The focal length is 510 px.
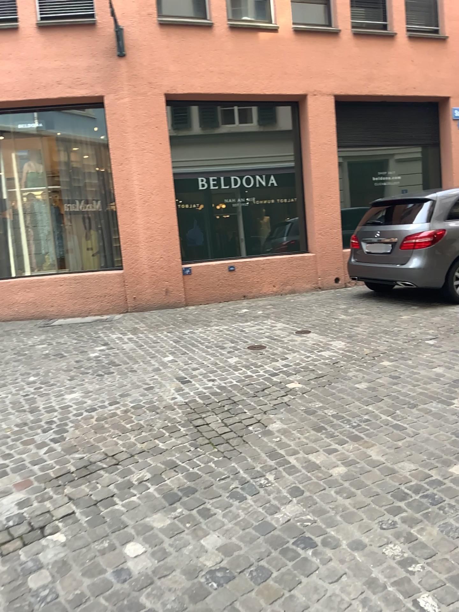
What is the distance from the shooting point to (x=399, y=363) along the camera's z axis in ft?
14.4

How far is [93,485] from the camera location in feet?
9.18

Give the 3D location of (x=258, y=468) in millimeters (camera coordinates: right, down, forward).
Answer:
(169, 962, 2891)

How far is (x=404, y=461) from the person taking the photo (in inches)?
111

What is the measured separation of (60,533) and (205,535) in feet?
2.29

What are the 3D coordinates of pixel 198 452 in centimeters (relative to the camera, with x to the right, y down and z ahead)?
(-18, 94, 313)

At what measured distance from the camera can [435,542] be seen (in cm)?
218

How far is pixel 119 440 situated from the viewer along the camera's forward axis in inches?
131

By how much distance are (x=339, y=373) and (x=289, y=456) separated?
1.49 metres

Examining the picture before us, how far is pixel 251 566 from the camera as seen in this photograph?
210 centimetres

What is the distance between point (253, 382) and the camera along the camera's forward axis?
429 cm

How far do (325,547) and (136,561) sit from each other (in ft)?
2.67

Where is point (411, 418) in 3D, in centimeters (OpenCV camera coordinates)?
(120, 78, 333)

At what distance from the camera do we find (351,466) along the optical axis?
9.28 feet

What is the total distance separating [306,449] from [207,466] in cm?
60

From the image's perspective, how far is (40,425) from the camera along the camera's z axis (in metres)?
3.59
